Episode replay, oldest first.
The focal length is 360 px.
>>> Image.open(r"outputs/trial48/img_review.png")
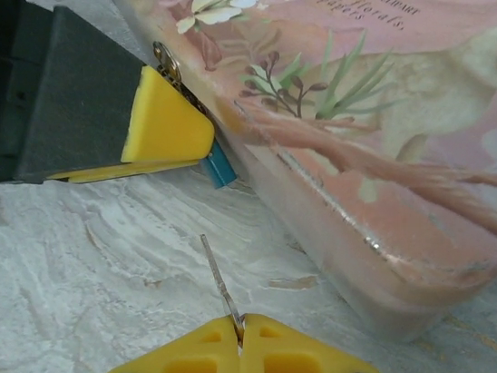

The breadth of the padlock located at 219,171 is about 1 cm.
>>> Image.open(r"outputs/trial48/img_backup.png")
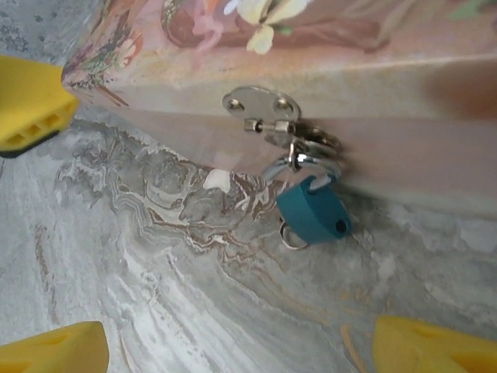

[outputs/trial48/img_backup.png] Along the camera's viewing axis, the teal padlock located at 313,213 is 12 cm out.
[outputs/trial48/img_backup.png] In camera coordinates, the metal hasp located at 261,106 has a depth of 9 cm.
